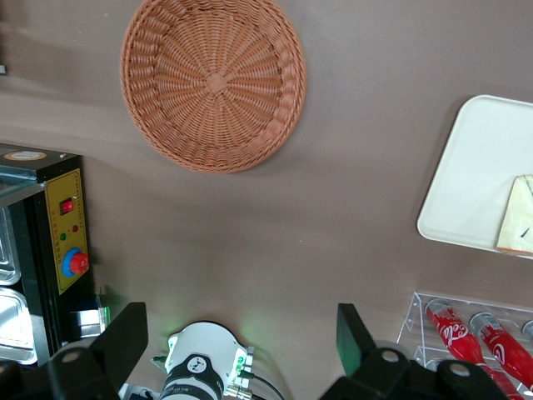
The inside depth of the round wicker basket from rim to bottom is 44 millimetres.
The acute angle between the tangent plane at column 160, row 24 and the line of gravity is 31°.
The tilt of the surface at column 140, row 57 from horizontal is 62°.
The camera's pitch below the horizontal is 69°.
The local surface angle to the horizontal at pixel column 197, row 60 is 4°.
